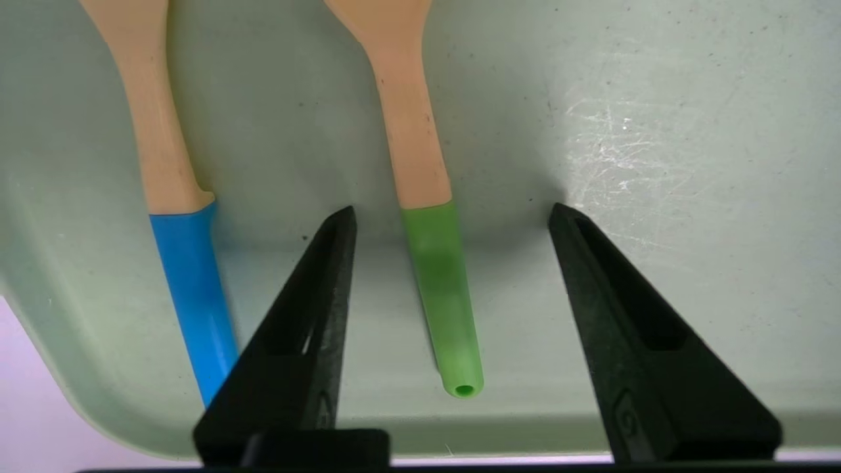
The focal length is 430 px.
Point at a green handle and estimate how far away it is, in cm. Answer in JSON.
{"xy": [440, 295], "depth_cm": 11.7}
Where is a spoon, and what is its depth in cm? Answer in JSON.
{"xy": [186, 282], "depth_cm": 11.4}
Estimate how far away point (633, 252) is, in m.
0.120
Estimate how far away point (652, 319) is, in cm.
7.5
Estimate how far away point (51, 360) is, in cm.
13.8
